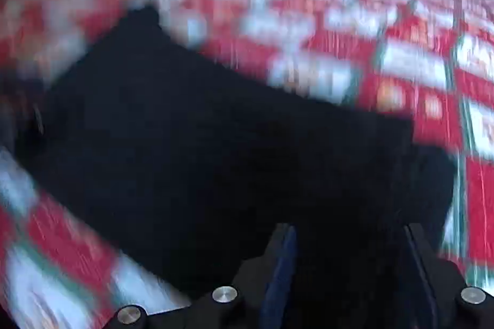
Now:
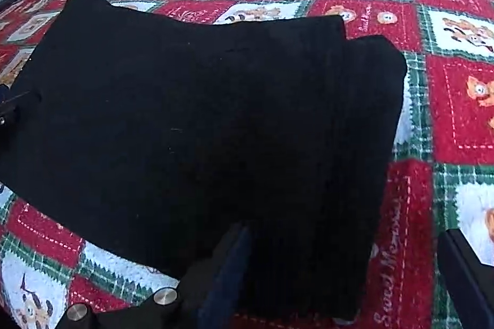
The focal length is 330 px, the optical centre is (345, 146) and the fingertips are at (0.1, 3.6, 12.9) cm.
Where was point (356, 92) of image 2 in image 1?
[415, 187]
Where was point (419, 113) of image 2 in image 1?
[458, 216]
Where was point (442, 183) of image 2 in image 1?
[473, 282]
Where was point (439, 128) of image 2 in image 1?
[474, 233]
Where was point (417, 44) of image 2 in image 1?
[459, 142]
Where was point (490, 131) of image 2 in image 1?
out of view
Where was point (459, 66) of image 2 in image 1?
[493, 174]
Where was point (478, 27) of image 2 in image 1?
out of view
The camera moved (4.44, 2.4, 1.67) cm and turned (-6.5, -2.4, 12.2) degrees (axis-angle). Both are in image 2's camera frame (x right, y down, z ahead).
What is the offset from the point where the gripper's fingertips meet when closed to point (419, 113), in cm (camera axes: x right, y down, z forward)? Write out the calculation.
Same point in image 1: (458, 216)
Lens distortion: too large to triangulate
Estimated depth ≈ 17.8 cm
Right of the camera = (x − centre x) × depth ÷ focal length = (419 − 345) × 17.8 ÷ 330 = 4.0 cm
Down from the camera = (y − centre y) × depth ÷ focal length = (113 − 146) × 17.8 ÷ 330 = -1.8 cm
From the fingertips = (right, down, depth) − fingertips = (4.0, -1.8, 17.8) − (0.1, 3.6, 12.9) = (3.9, -5.4, 4.9) cm
Between the fingers? no
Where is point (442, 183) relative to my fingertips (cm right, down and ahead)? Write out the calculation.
Same point in image 1: (473, 282)
Lens distortion: too large to triangulate
Estimated depth ≈ 14.6 cm
Right of the camera ≈ 4.5 cm
Down from the camera ≈ 1.7 cm
From the fingertips = (right, down, depth) − fingertips = (4.5, 1.7, 14.6) − (0.1, 3.6, 12.9) = (4.4, -1.9, 1.7) cm
Between the fingers? no
